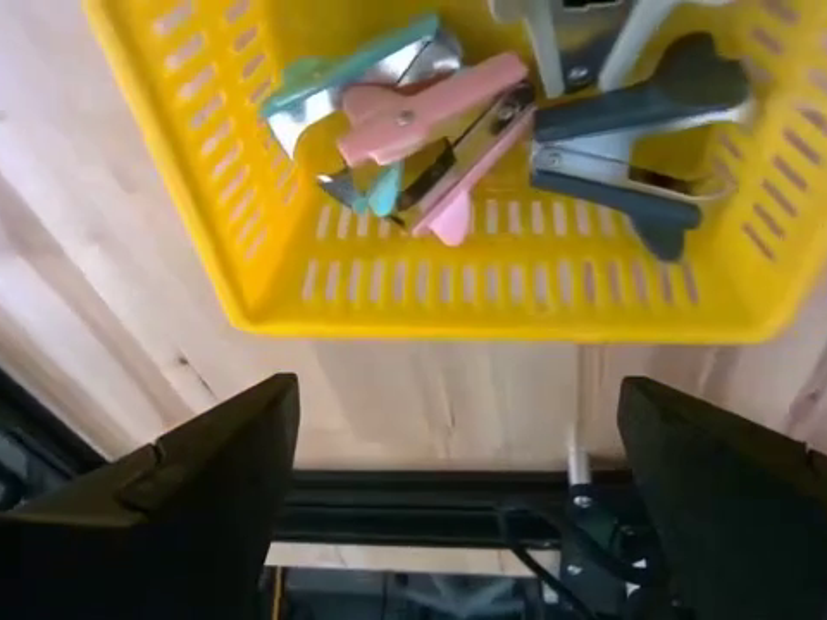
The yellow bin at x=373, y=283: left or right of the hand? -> left
